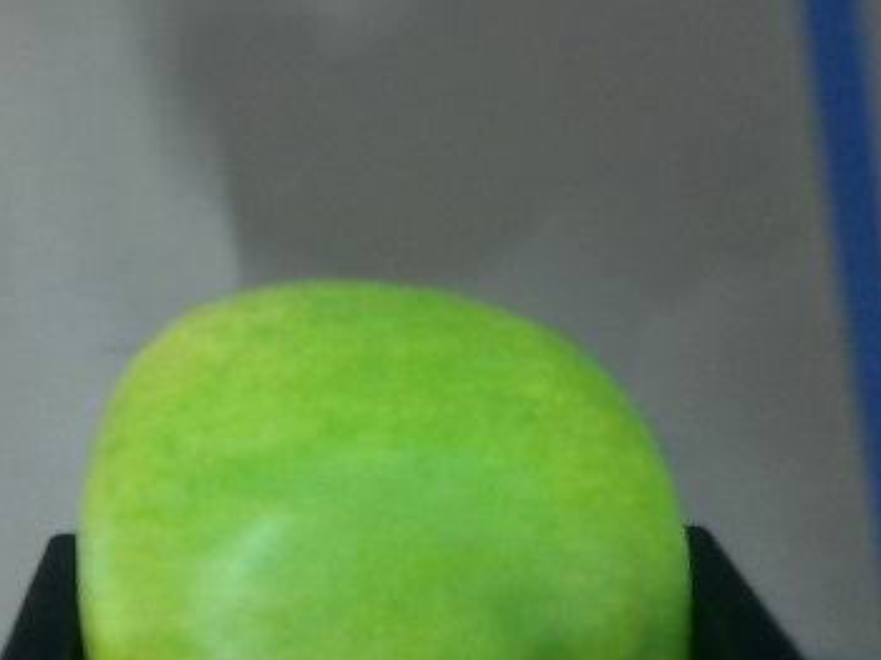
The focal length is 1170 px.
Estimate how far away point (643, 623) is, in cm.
12.4
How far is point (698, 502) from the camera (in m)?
0.233
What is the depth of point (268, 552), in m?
0.123
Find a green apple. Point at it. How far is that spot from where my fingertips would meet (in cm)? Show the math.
Where the fingertips would meet: at (374, 579), depth ≈ 16.0 cm
Green apple: at (381, 532), depth ≈ 12.3 cm
Ahead = object depth − fingertip depth = 12.3 − 16.0 = -3.7 cm
Right of the fingertips ≈ -0.2 cm
Down from the fingertips ≈ -1.8 cm
Straight-line distance = √(ahead² + right² + down²) = √((-3.7)² + (-0.2)² + (-1.8)²) = 4.1 cm
